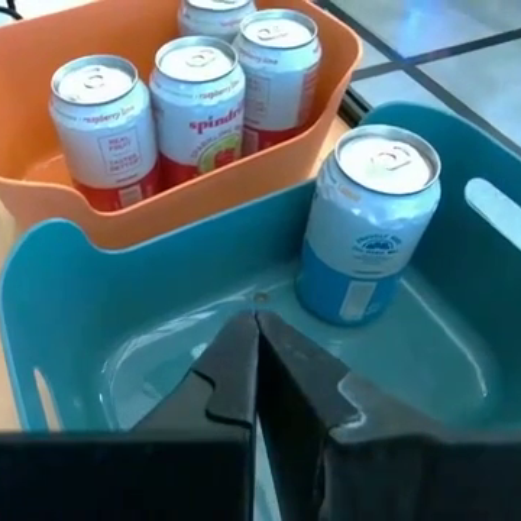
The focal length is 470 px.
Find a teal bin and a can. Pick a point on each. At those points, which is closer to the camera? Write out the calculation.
Teal bin: pixel (513, 332), depth ~ 29.4 cm
Can: pixel (378, 187), depth ~ 24.4 cm
Compare the depths: 24.4 < 29.4
Answer: can
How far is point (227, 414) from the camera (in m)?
0.062
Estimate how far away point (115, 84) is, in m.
0.294
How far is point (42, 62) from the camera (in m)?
0.377
